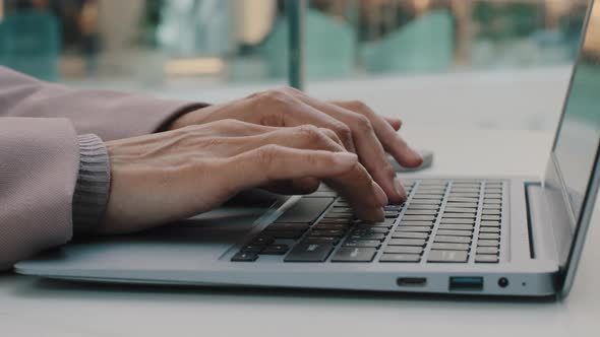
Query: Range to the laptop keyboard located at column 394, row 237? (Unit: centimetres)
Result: 47.0
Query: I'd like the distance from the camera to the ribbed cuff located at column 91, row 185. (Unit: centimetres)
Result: 48.1
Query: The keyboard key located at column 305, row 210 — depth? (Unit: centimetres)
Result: 53.5
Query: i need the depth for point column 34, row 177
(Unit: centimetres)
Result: 47.4
